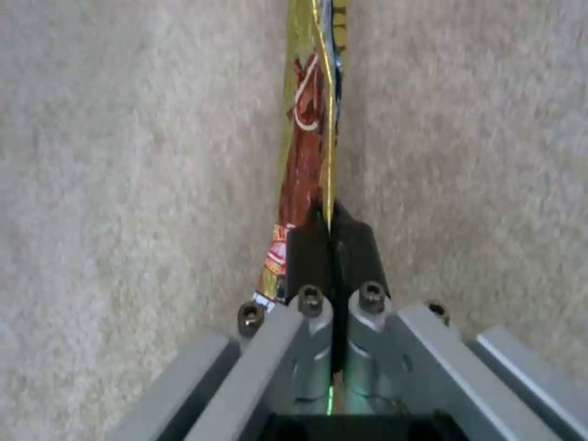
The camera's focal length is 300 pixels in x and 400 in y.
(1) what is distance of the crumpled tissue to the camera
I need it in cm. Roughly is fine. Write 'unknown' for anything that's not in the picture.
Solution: unknown
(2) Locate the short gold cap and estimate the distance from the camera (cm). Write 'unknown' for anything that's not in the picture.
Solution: unknown
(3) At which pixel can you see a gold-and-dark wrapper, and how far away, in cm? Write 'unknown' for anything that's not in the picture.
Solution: column 306, row 147, 14cm
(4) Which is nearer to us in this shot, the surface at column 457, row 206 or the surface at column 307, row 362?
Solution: The surface at column 307, row 362.
